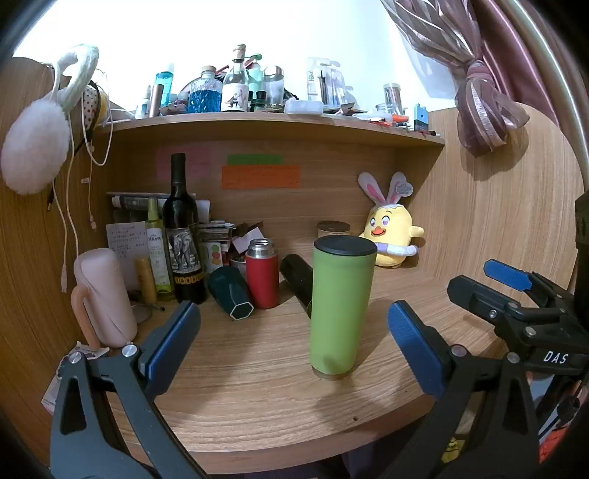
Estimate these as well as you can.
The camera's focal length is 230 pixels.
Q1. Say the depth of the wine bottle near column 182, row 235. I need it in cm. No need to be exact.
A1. 37 cm

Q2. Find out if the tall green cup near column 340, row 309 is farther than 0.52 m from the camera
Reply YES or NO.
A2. NO

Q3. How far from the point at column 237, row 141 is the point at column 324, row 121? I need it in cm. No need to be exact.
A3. 26 cm

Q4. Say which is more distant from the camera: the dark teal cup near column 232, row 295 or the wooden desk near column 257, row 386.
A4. the dark teal cup

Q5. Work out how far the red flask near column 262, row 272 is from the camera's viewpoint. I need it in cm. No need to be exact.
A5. 39 cm

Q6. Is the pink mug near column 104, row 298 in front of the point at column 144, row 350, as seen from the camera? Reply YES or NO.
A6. NO

